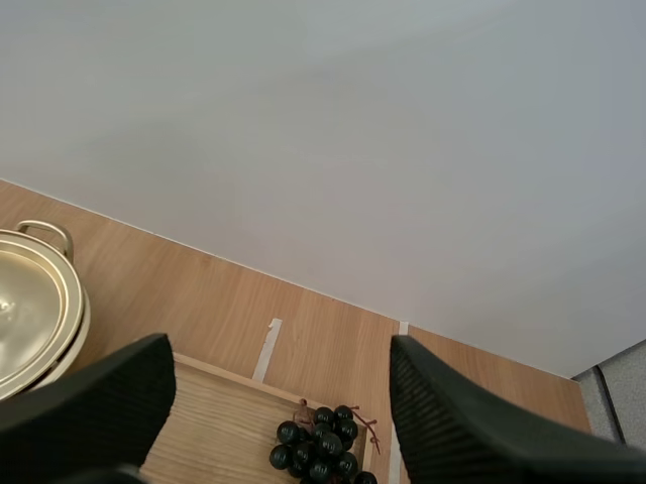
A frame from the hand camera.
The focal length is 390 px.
The grapes seen at (x=323, y=444) closer than 0.2m to the lens?
Answer: No
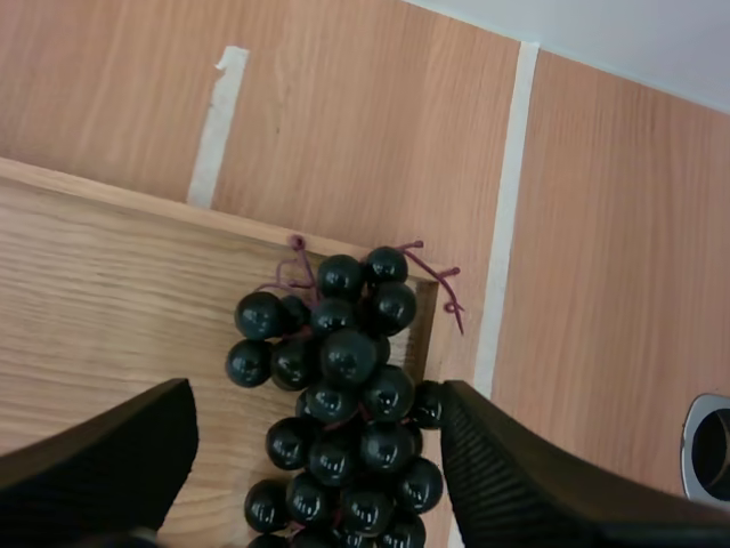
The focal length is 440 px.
The stem seen at (x=297, y=242) closer than 0.5m to the lens?
Answer: Yes
